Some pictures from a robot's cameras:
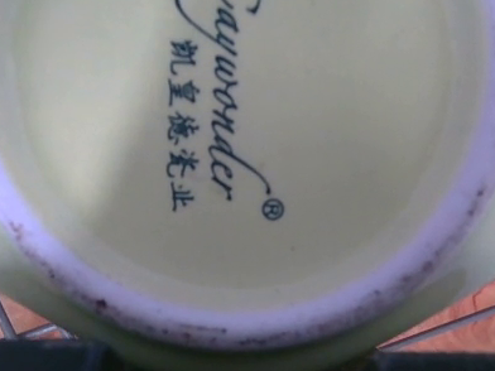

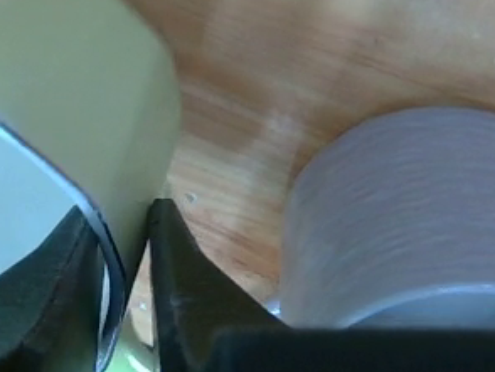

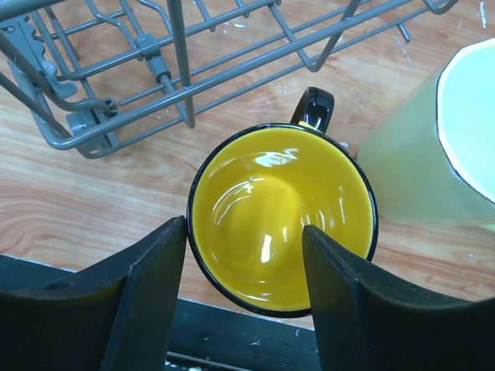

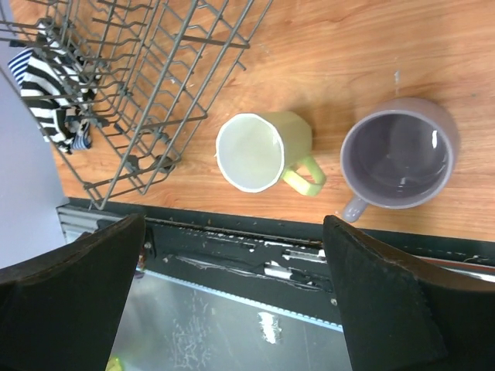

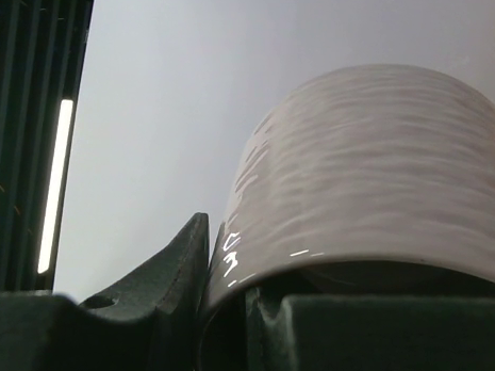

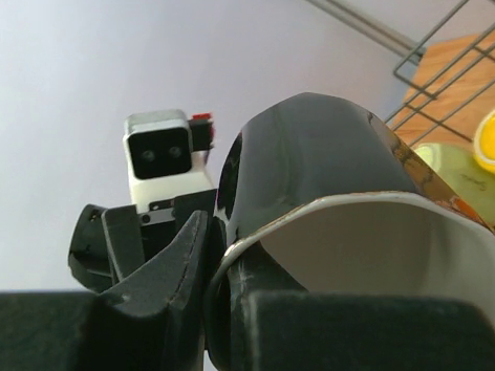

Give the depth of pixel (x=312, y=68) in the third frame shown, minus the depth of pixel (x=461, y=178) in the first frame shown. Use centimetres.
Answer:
14.8 centimeters
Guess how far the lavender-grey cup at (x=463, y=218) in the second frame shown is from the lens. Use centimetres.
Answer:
roughly 16.8 centimeters
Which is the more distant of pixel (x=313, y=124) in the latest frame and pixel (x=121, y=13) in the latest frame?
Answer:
pixel (x=121, y=13) in the latest frame
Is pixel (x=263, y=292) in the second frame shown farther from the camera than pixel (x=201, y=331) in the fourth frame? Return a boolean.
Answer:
false
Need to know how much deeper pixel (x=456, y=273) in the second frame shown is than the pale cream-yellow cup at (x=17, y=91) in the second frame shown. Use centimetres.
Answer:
roughly 3.2 centimeters
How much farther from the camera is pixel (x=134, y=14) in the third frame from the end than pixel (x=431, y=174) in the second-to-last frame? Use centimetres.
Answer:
39.5 centimeters
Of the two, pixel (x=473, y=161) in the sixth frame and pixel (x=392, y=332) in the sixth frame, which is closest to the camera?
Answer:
pixel (x=392, y=332) in the sixth frame
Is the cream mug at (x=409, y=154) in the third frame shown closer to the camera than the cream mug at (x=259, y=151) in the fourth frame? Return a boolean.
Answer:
true
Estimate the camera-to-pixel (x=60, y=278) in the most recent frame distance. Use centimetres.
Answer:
roughly 81.8 centimeters
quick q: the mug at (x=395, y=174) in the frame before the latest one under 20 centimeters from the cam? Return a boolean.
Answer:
true
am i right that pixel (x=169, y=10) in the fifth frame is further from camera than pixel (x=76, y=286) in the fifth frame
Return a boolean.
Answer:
false
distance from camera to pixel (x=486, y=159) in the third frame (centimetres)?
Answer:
roughly 14.0 centimeters
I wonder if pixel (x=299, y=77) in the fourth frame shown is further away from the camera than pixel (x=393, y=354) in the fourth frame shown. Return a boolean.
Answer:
true
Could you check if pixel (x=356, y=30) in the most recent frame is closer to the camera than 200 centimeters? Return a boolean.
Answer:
true
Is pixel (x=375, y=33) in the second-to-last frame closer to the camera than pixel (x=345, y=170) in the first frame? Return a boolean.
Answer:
false
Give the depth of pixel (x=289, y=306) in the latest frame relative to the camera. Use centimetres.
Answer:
roughly 3.4 centimeters
